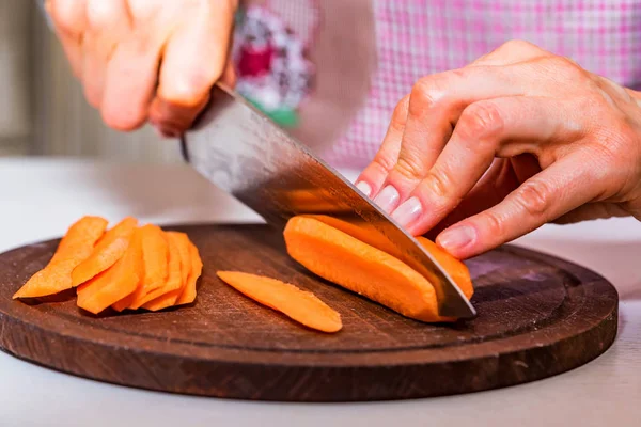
The carrot at (363, 269) sits 0.599 meters from the camera.
Point (88, 28) has a depth from the camera of 0.751 meters.
The knife at (296, 184) lies at roughly 0.651 meters from the camera.
The real-world distance between the carrot at (363, 269) and the knife at (296, 184) is approximately 0.074 meters.
Point (504, 119) and point (252, 187) sit about 0.176 meters from each other.
Point (609, 17) is at a depth of 0.853 meters.
By my estimate, point (504, 119) is 0.575 meters from the camera.
The distance between the lens and point (252, 187) is 0.701 meters.
